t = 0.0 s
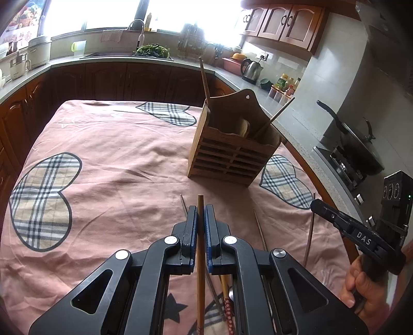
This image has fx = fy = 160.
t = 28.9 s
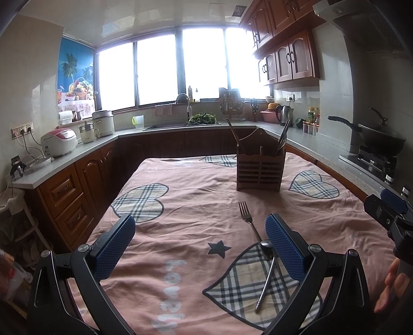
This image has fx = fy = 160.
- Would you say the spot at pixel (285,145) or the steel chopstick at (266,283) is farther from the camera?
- The spot at pixel (285,145)
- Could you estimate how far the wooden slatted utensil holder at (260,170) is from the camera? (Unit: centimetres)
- 44.8 cm
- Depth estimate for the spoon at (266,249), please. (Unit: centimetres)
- 26.0 cm
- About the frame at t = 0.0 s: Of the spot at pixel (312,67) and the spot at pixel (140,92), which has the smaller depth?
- The spot at pixel (312,67)
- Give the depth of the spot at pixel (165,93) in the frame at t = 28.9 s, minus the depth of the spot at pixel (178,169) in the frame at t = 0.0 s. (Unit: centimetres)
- 174.6 cm
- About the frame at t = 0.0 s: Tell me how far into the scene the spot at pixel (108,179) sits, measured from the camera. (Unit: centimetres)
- 25.1 cm
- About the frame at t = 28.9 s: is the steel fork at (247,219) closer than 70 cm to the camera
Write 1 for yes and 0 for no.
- 1
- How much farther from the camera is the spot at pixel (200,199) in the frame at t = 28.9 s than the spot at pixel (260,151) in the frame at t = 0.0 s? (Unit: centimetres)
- 17.1 cm
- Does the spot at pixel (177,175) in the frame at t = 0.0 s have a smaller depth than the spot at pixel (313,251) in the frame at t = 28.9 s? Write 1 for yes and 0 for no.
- 0
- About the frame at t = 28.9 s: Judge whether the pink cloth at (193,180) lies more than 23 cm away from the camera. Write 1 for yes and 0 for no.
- 1
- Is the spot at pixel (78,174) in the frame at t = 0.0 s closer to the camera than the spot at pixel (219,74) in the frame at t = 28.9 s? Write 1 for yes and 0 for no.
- 1
